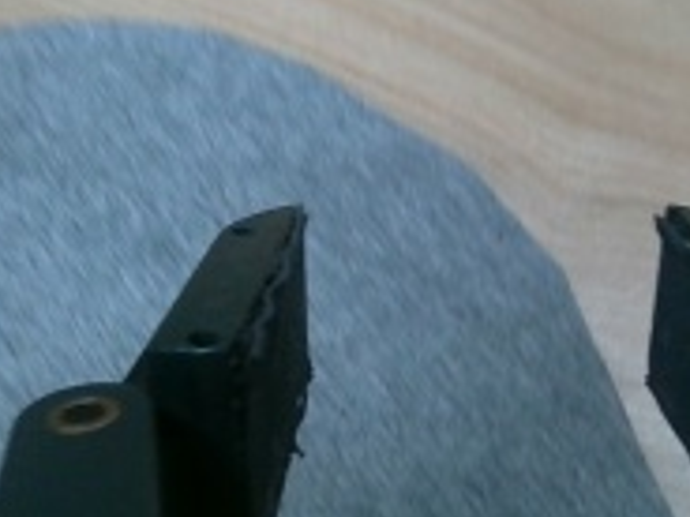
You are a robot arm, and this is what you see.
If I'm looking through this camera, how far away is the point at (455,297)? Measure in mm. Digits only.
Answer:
144
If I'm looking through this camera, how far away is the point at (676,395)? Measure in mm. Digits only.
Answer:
95
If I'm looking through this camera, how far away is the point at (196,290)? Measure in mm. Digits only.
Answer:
85
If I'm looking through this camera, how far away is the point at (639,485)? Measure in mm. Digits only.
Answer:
132
